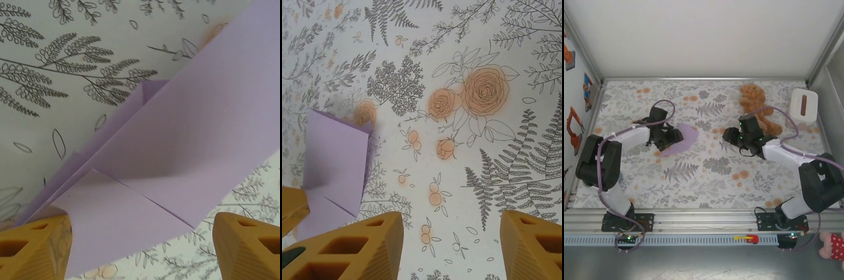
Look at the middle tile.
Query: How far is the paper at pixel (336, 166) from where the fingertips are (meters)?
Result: approx. 0.224 m
